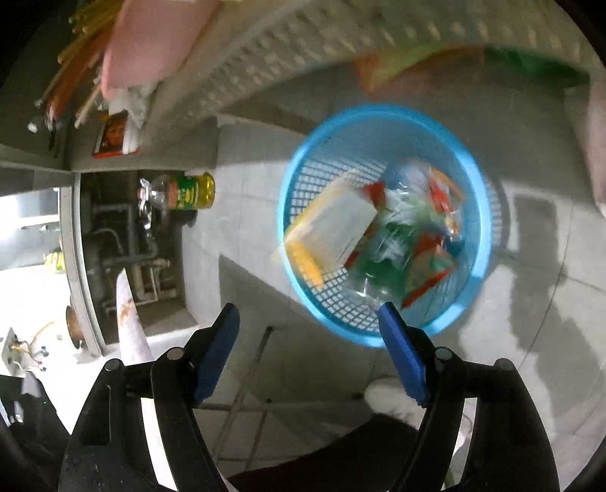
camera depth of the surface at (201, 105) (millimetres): 179
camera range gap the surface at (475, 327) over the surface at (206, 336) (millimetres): 258
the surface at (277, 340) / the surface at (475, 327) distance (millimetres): 586
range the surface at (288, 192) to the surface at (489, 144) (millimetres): 355
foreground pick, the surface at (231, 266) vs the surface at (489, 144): surface at (489, 144)
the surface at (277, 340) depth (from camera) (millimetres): 719
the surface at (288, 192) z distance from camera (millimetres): 326
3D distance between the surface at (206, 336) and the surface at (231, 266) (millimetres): 825
